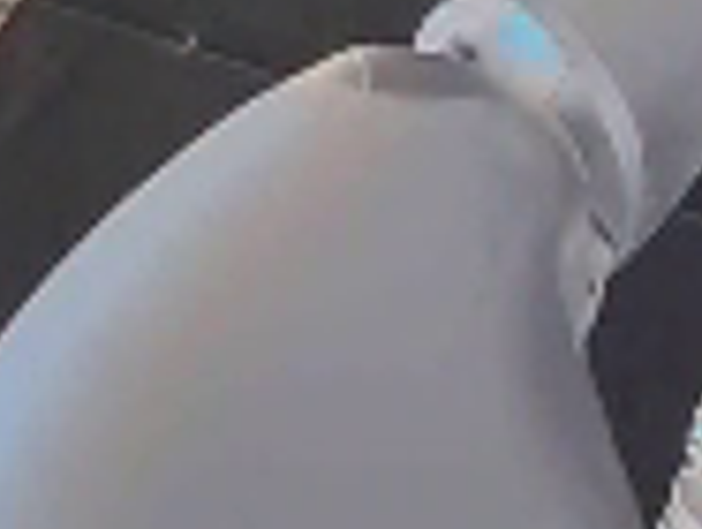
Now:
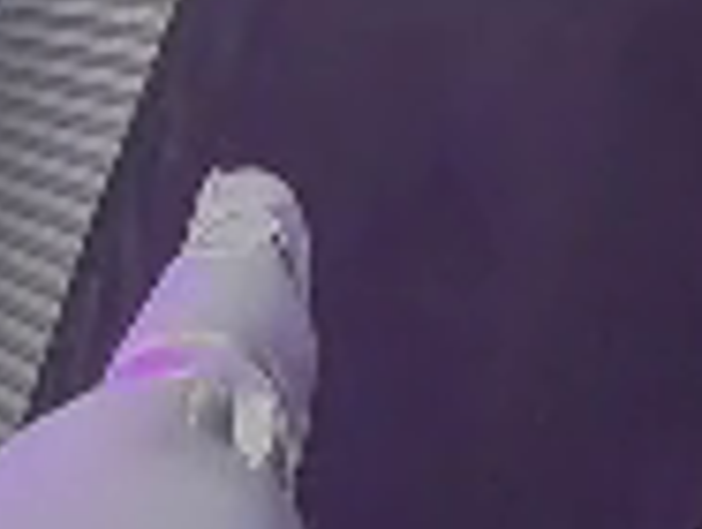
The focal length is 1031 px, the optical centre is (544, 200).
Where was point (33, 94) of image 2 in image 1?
out of view
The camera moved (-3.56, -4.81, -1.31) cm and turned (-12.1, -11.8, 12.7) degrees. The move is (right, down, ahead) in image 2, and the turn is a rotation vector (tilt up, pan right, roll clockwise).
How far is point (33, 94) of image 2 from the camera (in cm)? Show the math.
Match in image 1: out of view, so can't triangulate
Depth by eye: about 135.8 cm
